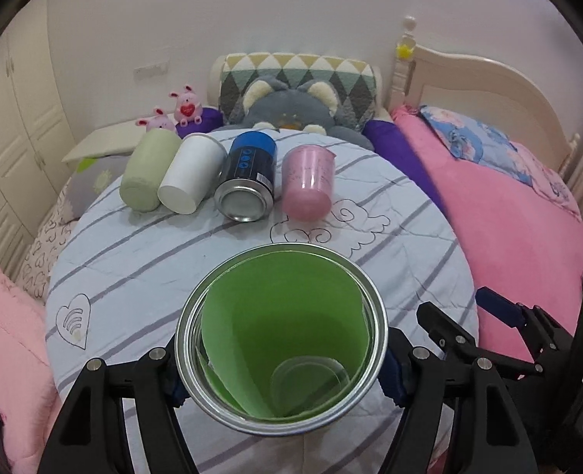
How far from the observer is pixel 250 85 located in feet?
2.581

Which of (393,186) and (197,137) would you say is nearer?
(197,137)

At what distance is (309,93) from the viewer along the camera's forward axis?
0.762 metres

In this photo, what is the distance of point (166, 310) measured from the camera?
0.620 ft

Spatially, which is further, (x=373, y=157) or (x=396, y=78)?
(x=396, y=78)

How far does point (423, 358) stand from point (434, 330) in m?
0.068

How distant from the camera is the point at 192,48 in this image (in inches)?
32.46

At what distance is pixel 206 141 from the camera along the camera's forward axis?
0.865 feet

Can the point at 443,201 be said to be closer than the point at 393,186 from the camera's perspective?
No

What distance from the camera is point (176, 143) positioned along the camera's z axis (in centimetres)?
28.1

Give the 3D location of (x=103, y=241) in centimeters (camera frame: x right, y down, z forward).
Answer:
(-23.9, 0.4, 23.4)

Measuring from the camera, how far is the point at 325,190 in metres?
0.235

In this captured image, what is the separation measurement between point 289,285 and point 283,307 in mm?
12

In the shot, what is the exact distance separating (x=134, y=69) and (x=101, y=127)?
561 mm

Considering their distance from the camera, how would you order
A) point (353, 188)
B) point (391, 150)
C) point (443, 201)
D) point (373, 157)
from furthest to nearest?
point (391, 150) → point (443, 201) → point (373, 157) → point (353, 188)

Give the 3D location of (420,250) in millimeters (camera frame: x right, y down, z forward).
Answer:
(149, 14, 245)

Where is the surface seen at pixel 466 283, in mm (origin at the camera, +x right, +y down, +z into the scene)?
(202, 52, 216)

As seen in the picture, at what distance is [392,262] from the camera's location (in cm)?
23.4

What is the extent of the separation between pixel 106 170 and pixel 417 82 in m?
1.501

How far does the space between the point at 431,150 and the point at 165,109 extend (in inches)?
53.82

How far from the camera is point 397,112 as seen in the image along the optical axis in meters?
0.931

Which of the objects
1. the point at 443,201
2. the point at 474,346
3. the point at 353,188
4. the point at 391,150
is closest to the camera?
the point at 474,346

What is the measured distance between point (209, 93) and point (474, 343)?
3.701 feet
